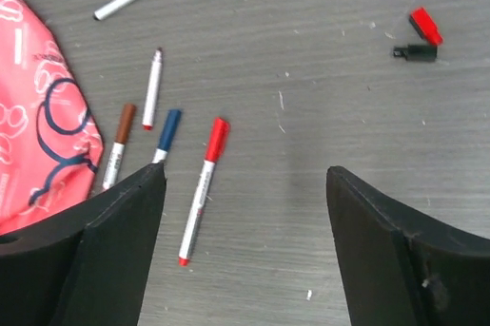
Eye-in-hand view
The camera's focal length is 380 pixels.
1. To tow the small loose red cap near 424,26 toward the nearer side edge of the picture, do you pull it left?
no
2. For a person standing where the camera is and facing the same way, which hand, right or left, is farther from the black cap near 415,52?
left
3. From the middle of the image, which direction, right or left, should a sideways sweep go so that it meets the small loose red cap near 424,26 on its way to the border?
right
